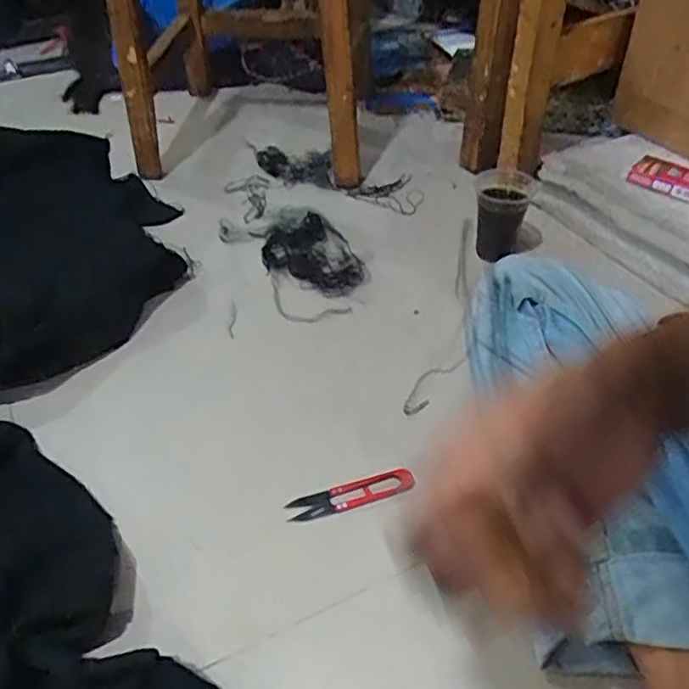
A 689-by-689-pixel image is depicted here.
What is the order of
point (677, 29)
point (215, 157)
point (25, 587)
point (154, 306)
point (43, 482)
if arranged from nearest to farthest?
point (25, 587), point (43, 482), point (154, 306), point (677, 29), point (215, 157)

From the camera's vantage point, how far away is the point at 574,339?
1.739 ft

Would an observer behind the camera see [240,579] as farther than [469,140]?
No

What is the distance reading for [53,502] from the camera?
1.727 feet

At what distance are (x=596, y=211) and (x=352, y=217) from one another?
0.973ft

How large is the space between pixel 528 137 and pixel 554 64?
9.2 centimetres

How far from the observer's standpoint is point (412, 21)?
154.1 centimetres

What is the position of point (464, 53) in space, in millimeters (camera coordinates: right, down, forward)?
(230, -558, 1260)

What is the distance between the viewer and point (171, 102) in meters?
1.067

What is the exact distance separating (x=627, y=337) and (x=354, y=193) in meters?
0.633

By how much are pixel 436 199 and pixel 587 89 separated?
35.6cm

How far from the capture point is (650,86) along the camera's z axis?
0.869 m

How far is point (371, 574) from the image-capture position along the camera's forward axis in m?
0.495

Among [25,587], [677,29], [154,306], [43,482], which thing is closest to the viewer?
[25,587]

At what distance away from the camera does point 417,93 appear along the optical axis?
3.908 ft

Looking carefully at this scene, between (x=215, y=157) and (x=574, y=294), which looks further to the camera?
(x=215, y=157)

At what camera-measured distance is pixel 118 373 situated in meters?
0.661

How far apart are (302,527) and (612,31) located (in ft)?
2.614

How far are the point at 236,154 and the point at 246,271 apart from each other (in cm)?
29.2

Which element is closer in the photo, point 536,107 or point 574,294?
point 574,294

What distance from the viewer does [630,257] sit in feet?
2.486

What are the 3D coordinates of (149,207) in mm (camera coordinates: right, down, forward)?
(-254, -179, 858)

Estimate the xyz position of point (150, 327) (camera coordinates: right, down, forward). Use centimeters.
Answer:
(-20.6, -1.8, 70.0)
